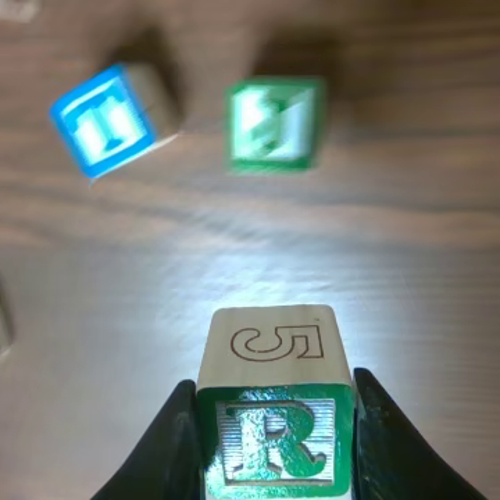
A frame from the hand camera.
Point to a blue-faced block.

column 106, row 124

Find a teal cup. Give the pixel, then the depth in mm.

not in the image

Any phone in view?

no

